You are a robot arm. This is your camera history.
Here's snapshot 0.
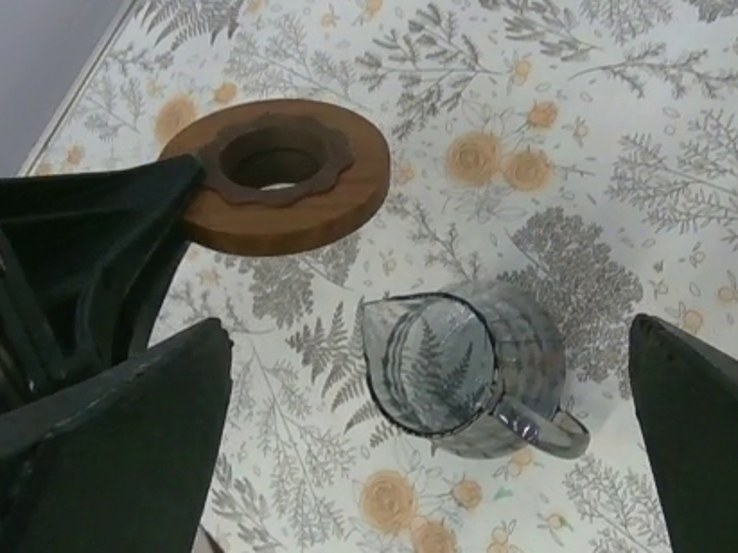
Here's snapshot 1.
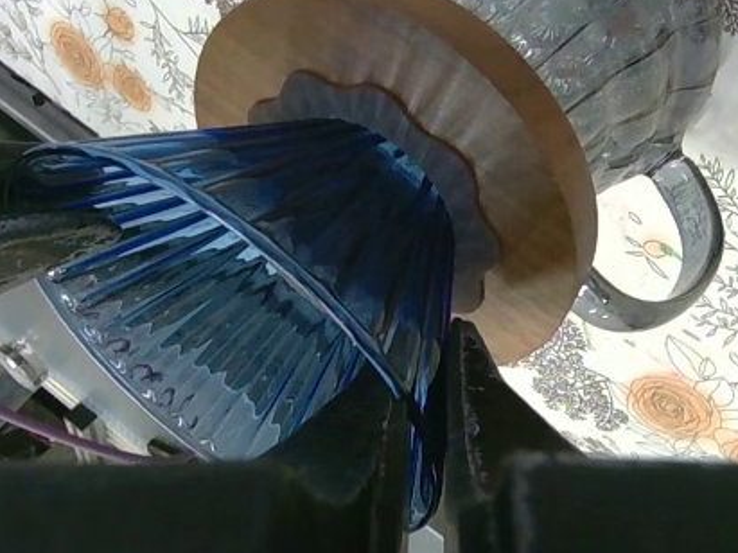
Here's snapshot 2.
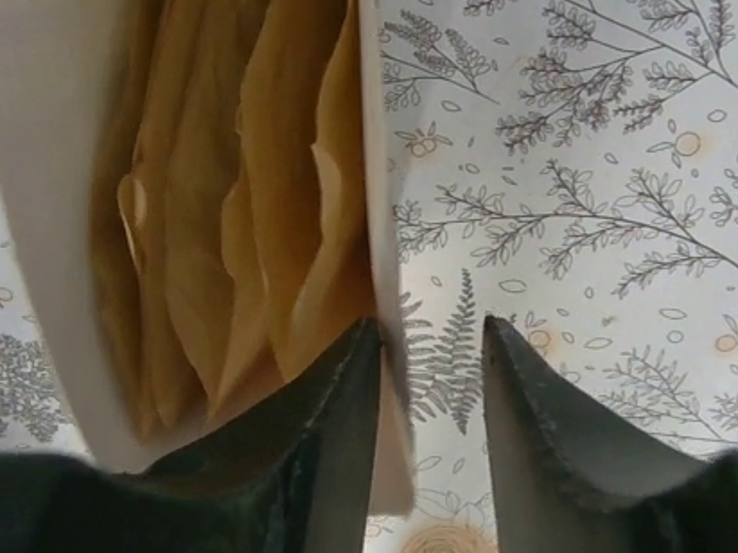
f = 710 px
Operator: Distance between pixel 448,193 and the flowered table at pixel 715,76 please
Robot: 0.101 metres
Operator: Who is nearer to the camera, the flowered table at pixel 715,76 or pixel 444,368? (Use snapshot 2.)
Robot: the flowered table at pixel 715,76
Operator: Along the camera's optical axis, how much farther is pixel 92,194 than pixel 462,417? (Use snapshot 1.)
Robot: 0.049 metres
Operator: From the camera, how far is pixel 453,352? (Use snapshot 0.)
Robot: 0.398 metres
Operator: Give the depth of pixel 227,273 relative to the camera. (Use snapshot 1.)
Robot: 0.170 metres
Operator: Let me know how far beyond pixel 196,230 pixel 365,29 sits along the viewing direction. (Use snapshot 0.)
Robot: 0.258 metres
